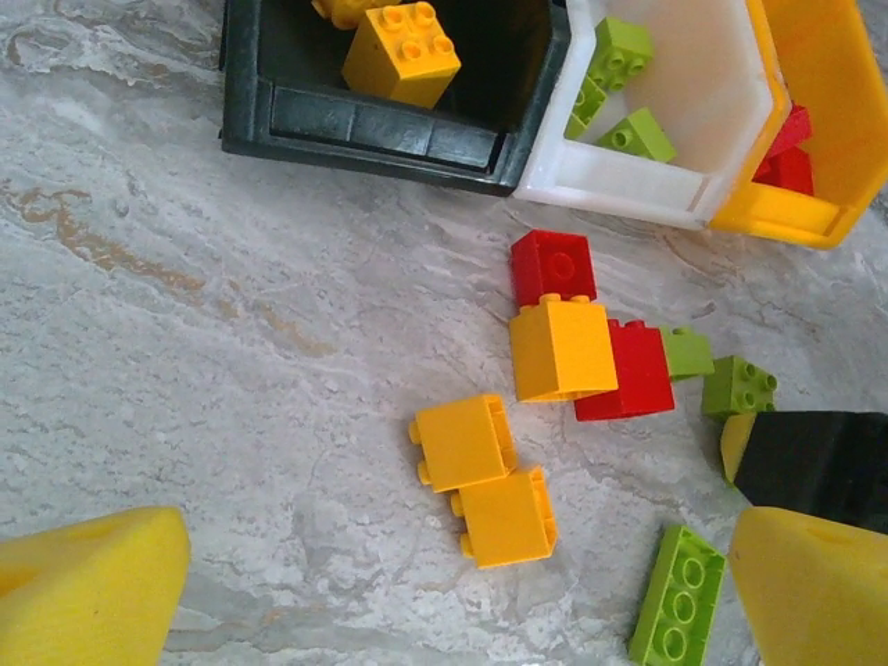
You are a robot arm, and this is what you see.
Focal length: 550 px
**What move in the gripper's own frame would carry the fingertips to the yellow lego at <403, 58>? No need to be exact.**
1 inch to the left, then 3 inches up, then 7 inches forward

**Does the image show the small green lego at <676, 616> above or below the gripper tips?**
below

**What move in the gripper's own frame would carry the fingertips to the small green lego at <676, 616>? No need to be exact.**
4 inches to the right, then 6 inches down, then 4 inches forward

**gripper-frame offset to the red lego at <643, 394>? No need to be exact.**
3 inches to the right, then 2 inches down, then 5 inches forward

